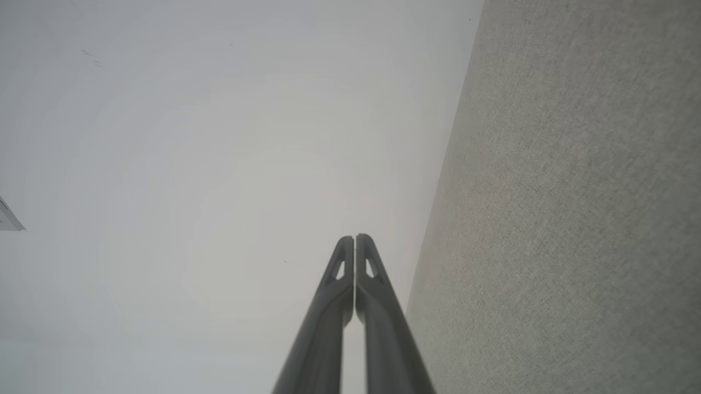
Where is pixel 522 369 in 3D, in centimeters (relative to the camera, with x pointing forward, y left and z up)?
(20.2, -13.3, -13.2)

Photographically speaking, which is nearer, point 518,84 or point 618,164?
point 618,164

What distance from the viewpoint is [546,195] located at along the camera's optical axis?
180mm

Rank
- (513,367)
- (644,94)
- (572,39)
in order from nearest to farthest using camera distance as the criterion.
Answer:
(644,94)
(572,39)
(513,367)

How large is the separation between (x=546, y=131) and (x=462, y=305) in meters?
0.210

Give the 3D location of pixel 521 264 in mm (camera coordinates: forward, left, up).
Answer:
(203, -131, -51)

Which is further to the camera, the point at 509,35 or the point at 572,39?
the point at 509,35

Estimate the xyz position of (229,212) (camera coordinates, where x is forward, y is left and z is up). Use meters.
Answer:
(0.590, 0.263, -0.033)

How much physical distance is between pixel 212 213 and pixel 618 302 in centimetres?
63.3

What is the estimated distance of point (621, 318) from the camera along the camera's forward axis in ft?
0.421

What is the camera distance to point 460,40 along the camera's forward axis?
0.487m

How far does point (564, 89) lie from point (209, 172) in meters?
0.566

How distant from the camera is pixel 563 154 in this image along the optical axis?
16.6 cm

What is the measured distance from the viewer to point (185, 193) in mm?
558

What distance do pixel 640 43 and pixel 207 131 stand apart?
0.563m

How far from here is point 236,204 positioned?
58.2 cm

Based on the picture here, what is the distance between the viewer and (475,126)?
0.973ft

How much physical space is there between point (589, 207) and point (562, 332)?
0.082m

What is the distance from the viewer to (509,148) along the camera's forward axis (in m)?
0.226

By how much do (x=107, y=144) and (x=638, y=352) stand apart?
726 mm

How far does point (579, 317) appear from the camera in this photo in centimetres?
15.3

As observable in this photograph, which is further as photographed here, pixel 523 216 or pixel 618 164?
pixel 523 216

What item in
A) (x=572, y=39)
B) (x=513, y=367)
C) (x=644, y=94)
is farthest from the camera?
(x=513, y=367)
